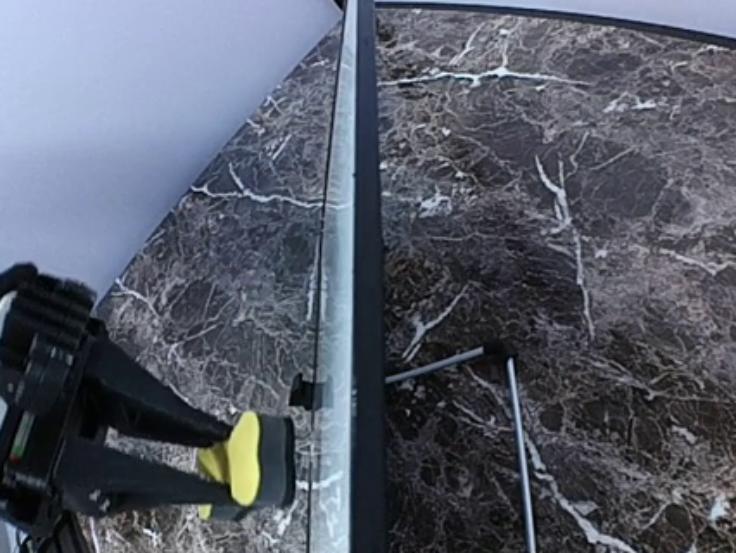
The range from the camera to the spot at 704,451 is 11 inches.
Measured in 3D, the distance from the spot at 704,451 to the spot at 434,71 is 18 inches.
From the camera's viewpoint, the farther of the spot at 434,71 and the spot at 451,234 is the spot at 434,71.
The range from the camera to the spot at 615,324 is 13 inches.
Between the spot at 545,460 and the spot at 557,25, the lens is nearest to the spot at 545,460.
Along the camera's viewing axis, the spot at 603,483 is 12 inches out.
